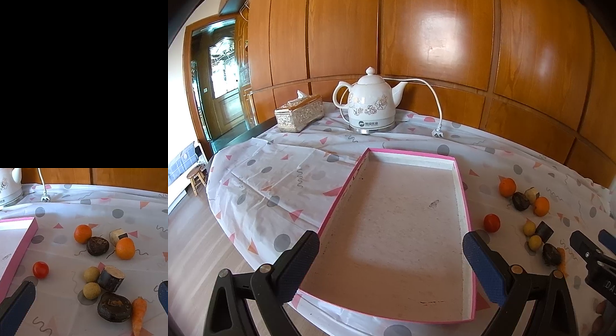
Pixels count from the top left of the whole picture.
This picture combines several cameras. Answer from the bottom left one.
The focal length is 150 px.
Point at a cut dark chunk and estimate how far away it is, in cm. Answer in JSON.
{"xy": [111, 278], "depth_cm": 20.7}
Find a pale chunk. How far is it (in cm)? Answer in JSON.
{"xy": [118, 235], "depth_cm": 29.5}
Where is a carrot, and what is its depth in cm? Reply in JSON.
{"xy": [138, 314], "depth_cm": 17.5}
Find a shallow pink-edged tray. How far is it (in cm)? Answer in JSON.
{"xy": [28, 235], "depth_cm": 30.6}
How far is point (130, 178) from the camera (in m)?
0.480
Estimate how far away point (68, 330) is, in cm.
17.2
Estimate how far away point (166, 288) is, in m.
0.094
